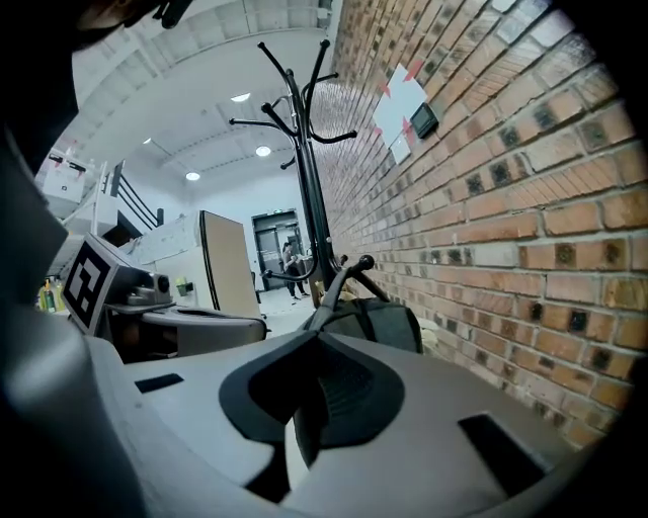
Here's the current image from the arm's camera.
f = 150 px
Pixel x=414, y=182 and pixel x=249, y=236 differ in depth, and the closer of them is pixel x=414, y=182.
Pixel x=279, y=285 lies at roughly 4.68 m from the camera.
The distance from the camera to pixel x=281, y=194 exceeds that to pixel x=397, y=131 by 4.09 m.
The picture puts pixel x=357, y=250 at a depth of 1.21 m.
